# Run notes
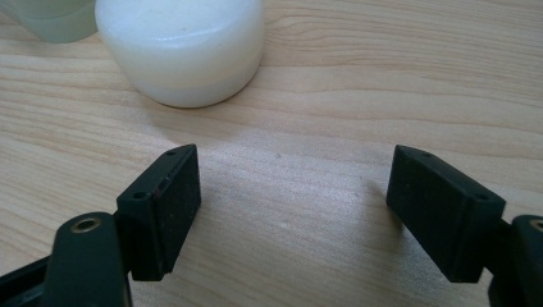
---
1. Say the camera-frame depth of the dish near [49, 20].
5.3 in
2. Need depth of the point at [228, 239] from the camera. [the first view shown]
3.9 in
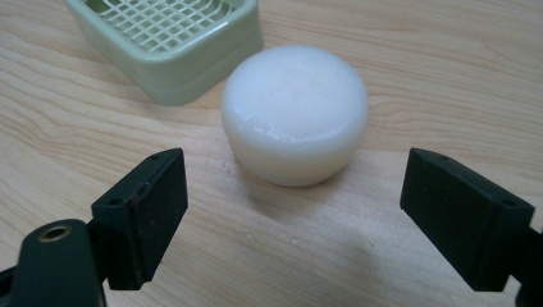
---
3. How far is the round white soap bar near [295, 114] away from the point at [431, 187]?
2.1 in
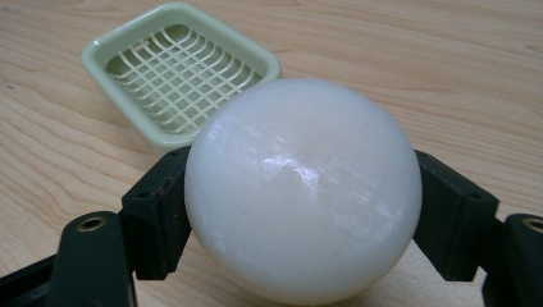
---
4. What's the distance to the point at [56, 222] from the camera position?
5.9 in
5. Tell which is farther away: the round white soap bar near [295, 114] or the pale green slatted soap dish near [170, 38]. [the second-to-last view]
the pale green slatted soap dish
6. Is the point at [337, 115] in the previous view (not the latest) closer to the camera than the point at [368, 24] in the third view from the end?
yes
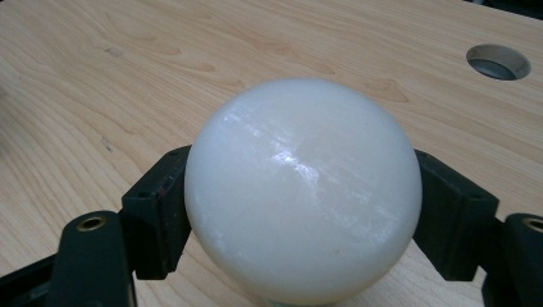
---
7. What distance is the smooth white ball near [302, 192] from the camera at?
2.6 in
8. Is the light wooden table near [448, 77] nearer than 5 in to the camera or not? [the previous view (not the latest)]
no
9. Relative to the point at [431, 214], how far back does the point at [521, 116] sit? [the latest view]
5.2 in
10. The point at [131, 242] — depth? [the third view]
2.7 in
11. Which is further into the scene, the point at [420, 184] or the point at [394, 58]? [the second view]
the point at [394, 58]
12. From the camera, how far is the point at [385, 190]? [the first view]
4.2 in
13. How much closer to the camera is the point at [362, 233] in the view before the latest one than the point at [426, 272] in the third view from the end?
2.0 in
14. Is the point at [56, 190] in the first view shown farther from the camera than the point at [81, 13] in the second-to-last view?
no
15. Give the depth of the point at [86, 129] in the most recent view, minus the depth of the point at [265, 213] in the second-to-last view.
6.6 in
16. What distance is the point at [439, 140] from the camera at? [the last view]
8.0 in
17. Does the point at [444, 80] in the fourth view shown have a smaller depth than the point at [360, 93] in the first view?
no
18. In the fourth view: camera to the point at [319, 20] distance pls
11.8 in
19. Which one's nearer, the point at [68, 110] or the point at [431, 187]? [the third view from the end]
the point at [431, 187]
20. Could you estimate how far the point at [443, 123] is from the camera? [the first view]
4.8 in
